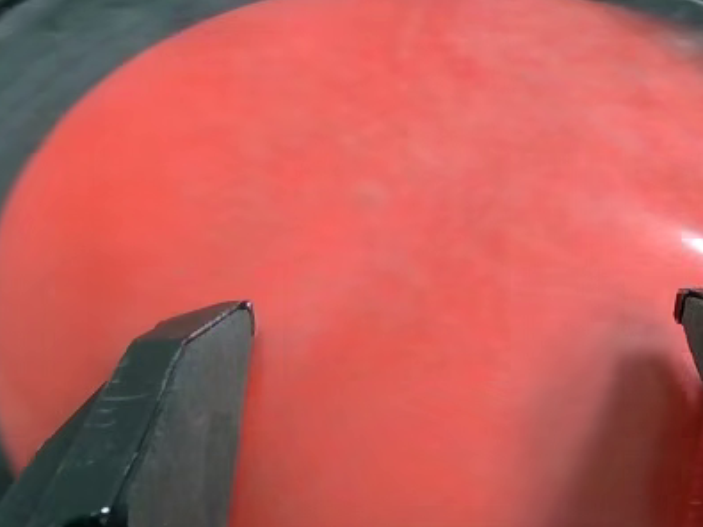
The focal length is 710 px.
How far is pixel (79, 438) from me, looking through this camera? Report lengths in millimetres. 68
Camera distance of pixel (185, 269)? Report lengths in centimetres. 11.4
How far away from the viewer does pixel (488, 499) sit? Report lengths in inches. 3.8
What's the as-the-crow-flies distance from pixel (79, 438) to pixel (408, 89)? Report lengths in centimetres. 9.7
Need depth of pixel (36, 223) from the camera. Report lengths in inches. 4.5
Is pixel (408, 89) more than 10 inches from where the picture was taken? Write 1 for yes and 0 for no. 0
